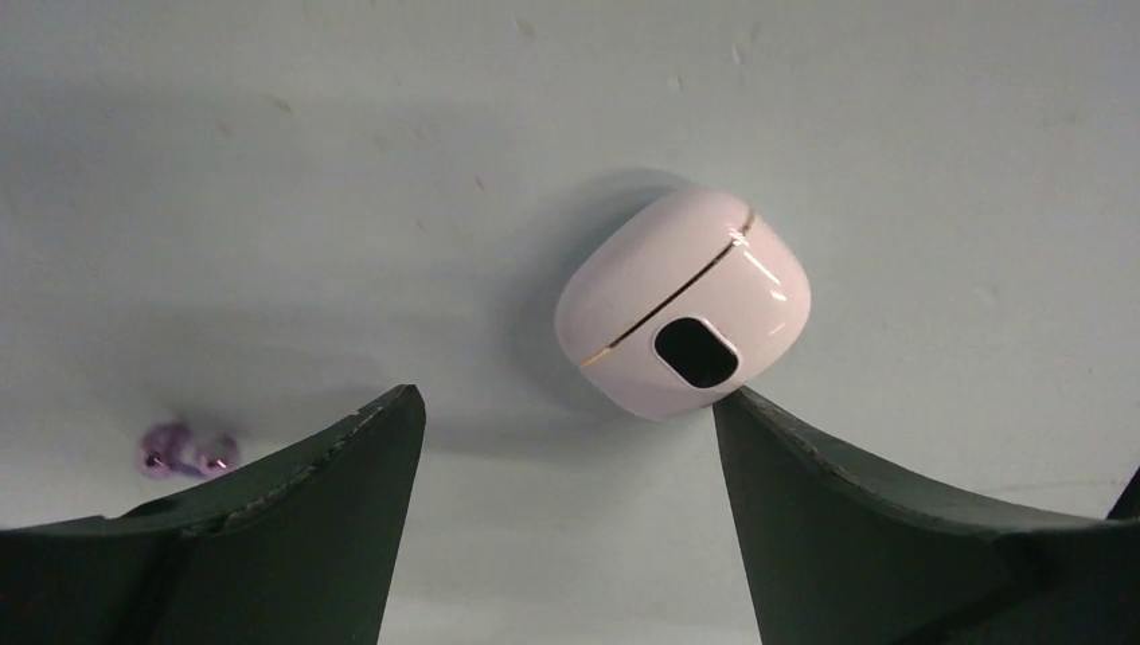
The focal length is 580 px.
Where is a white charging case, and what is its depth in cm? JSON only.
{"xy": [686, 296], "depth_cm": 11.8}
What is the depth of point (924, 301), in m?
0.135
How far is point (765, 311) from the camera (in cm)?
11.8
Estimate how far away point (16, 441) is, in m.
0.214
